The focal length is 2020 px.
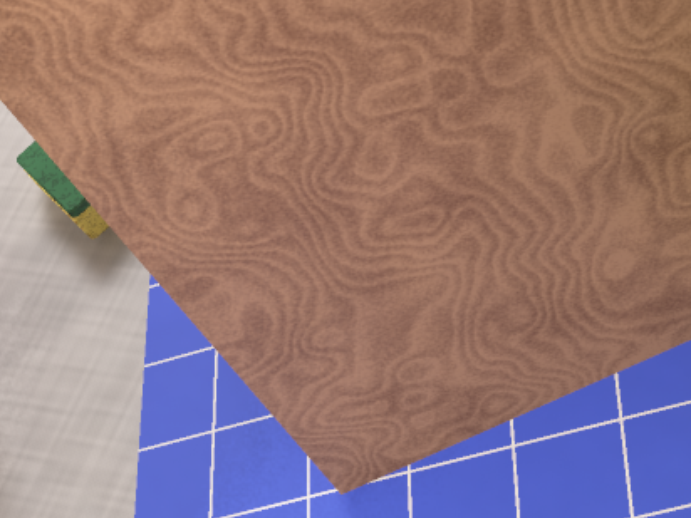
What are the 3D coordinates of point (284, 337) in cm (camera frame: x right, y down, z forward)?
(-2.3, 3.0, 76.5)

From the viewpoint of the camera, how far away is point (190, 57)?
65.5cm

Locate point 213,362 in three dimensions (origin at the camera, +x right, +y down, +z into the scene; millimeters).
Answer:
(-60, 47, 918)

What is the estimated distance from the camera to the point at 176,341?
0.936m

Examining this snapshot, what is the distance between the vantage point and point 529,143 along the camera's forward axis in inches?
28.13

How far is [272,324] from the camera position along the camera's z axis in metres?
0.758

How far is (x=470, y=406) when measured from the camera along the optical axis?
818mm

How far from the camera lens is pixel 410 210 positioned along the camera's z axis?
0.728m

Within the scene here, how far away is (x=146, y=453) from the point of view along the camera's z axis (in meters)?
0.903

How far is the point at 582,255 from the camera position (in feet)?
2.508

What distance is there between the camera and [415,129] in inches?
27.51
